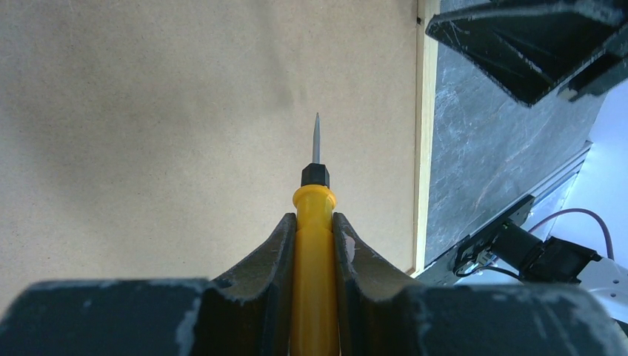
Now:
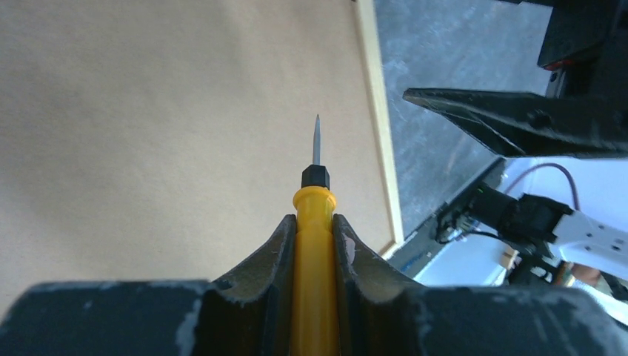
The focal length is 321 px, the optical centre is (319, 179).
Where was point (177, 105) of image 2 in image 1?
[226, 116]
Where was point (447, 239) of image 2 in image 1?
[464, 272]
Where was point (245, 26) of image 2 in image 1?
[308, 40]
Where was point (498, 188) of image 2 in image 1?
[523, 225]
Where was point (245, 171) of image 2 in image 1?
[282, 188]
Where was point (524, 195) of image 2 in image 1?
[551, 238]
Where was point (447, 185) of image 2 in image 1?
[474, 217]
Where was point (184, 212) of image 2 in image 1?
[215, 225]
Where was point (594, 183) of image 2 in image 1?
[625, 231]
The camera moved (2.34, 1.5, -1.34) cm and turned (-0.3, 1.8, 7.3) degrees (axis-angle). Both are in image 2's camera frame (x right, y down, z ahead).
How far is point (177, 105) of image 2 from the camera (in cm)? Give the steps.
Match in image 1: (226, 116)
Lens distortion: small
With the camera's turn undone = (226, 116) rotated by (0.3, -1.8, -7.3) degrees = (207, 127)
Parallax in x = 207 - 177 = 30 px
Pixels from centre = 207 - 319 = -112 px
Depth = (focal length · move right - pixels from centre · move ahead) / parallax = (321 · 2.34 - (-112) · (-1.34)) / 30 = (751.14 - 150.08) / 30 = 601.06 / 30 = 20.0 cm
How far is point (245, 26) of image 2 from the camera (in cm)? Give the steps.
Match in image 1: (308, 40)
Lens distortion: small
With the camera's turn undone = (308, 40) rotated by (0.3, -1.8, -7.3) degrees = (280, 41)
Parallax in x = 280 - 245 = 35 px
Pixels from centre = 280 - 319 = -39 px
Depth = (focal length · move right - pixels from centre · move ahead) / parallax = (321 · 2.34 - (-39) · (-1.34)) / 35 = (751.14 - 52.26) / 35 = 698.88 / 35 = 20.0 cm
